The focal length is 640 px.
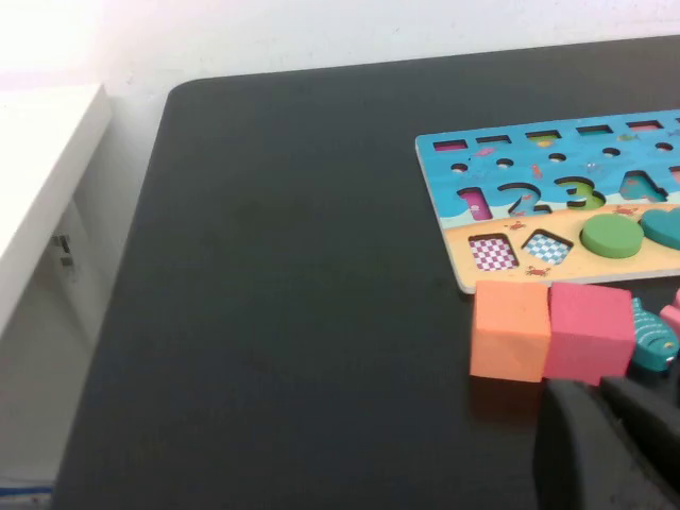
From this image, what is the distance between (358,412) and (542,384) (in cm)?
10.4

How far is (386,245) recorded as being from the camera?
0.469m

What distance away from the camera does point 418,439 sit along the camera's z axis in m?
0.340

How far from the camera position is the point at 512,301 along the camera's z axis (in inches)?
13.99

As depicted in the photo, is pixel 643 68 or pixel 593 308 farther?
pixel 643 68

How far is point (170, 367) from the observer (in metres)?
0.388

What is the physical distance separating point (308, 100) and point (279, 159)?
119mm

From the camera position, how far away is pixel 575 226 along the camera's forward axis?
1.542 feet

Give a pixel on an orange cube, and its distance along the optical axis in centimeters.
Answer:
(510, 330), 34.0 centimeters

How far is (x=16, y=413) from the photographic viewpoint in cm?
77.8

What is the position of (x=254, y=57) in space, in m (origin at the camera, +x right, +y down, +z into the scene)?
(-0.098, -0.226, 0.723)

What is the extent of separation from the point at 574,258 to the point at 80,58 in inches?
22.22

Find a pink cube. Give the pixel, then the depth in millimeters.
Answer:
[590, 333], 330 millimeters

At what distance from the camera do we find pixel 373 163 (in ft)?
1.841

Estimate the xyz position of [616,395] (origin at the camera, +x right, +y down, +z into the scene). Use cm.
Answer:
(4.4, 2.1, 10.4)

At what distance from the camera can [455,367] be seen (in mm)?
377

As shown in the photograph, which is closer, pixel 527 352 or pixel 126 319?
pixel 527 352

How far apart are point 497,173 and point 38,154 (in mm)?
411

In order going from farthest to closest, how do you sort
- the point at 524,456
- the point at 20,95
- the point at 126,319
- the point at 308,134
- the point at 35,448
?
the point at 35,448
the point at 20,95
the point at 308,134
the point at 126,319
the point at 524,456
